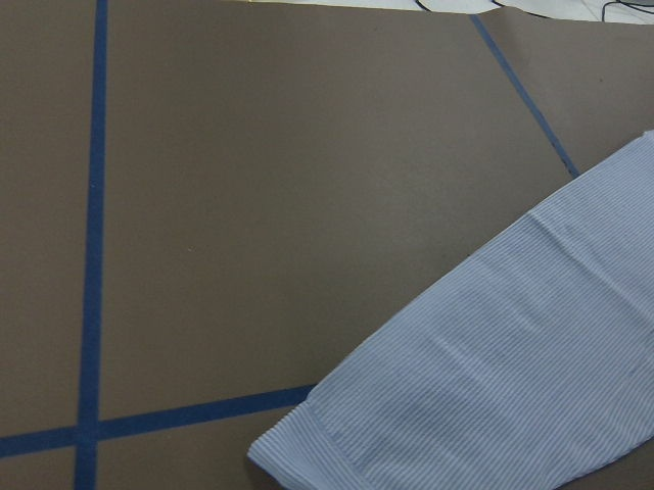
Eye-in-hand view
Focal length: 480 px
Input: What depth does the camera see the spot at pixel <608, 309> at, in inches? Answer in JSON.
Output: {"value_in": 14.0}
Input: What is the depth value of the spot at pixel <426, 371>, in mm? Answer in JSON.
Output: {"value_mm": 294}
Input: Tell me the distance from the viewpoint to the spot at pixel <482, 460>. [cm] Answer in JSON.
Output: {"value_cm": 27.1}
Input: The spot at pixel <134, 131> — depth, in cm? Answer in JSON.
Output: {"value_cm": 35.8}
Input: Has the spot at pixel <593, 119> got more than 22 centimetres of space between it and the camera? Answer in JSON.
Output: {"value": true}
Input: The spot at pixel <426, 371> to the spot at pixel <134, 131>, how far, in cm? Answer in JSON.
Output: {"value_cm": 27.2}
